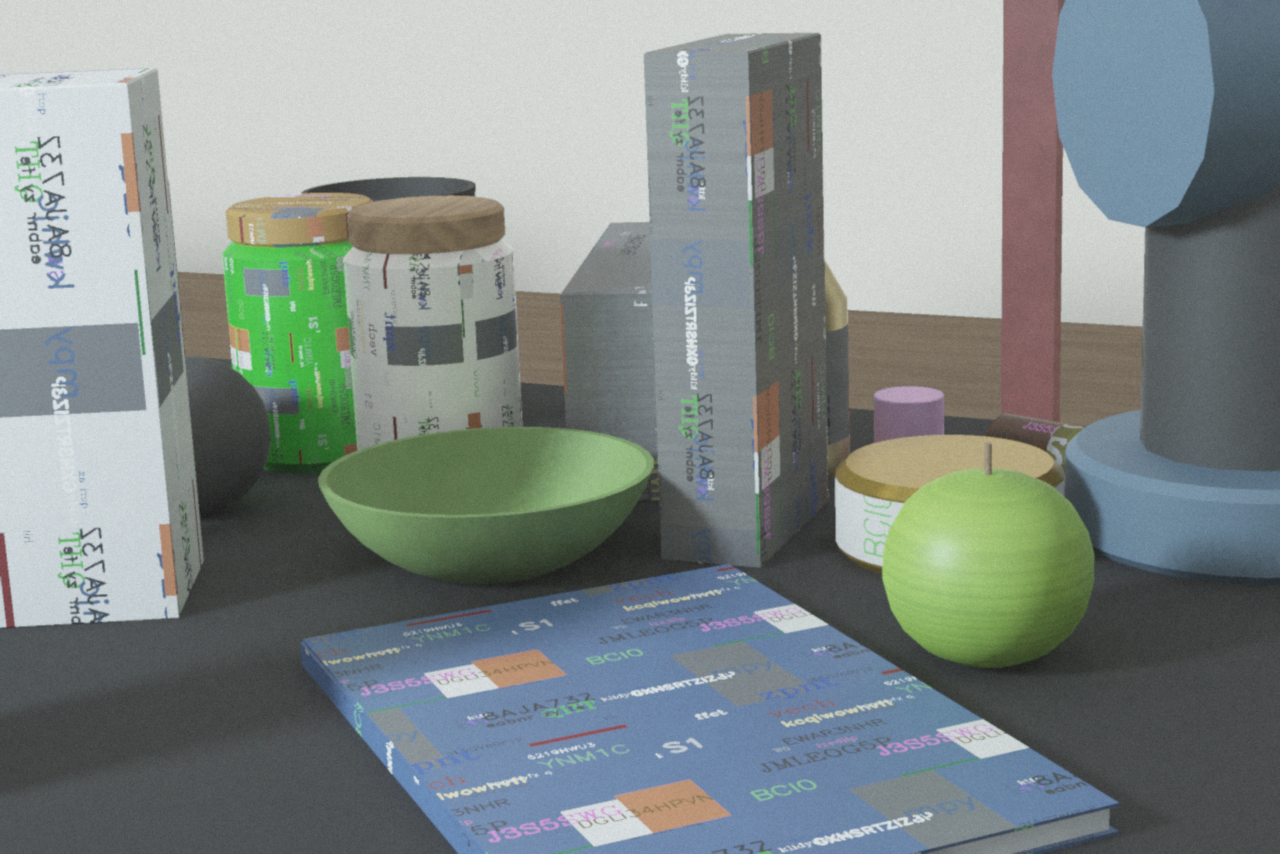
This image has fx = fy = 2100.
Which object lies further away from the lens, the jar at 294,321 or the box at 737,292? Answer in a sentence.
In this photo, of the jar at 294,321 and the box at 737,292, the more distant one is the jar.
Does the camera see the bowl at 487,487 at a greater distance than the spot at 875,806?
yes
Range to the spot at 693,194 (inches)? Answer in a sentence.
Relative to the camera, the spot at 693,194 sits at a depth of 30 in.
Can you tell how far the spot at 226,327 is from the camera (inches)? Answer in a sentence.
The distance from the camera to the spot at 226,327 is 224 in.
Would you say the spot at 1072,382 or the spot at 89,546 is farther from the camera? Answer in a sentence.
Of the spot at 1072,382 and the spot at 89,546, the one with the larger depth is the spot at 1072,382.
which is nearer, the spot at 903,489 or the spot at 465,682
Answer in a sentence.
Of the spot at 903,489 and the spot at 465,682, the one in front from the camera's view is the spot at 465,682.
